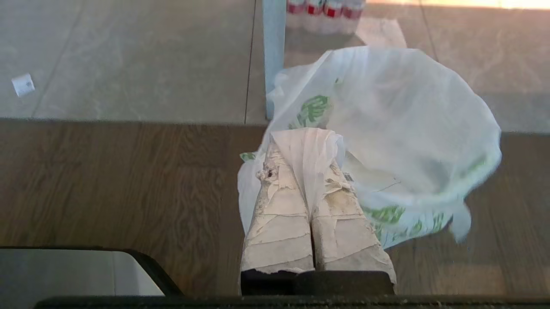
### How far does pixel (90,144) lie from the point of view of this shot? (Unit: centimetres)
around 77.7 cm

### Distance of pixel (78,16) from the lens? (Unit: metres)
around 0.990 m

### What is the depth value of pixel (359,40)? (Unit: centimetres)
around 97.0 cm

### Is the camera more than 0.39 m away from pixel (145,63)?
yep

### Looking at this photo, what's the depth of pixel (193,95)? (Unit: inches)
around 33.4 in

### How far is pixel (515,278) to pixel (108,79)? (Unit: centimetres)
around 125.2 cm

